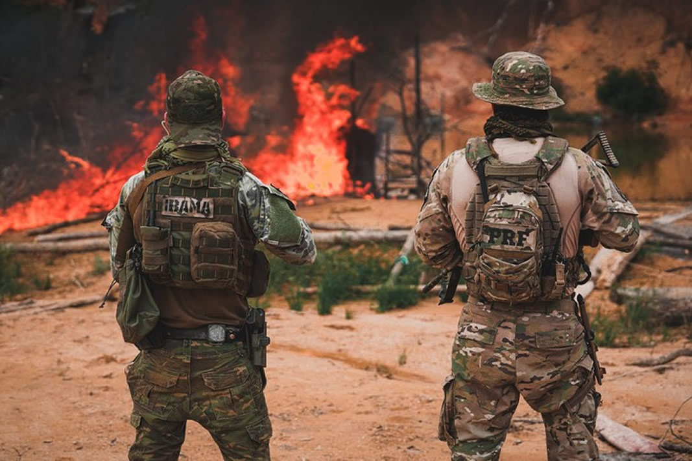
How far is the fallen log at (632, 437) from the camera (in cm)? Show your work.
Edges: (596, 419), (661, 452)
True size ≈ 40.7 cm
Size in pixels = √((661 - 596)² + (452 - 419)²) = 73 px
Focal length ≈ 900 px
Distance from the camera = focal length × true size / size in pixels = 900 × 40.7 / 73 = 501.8 cm
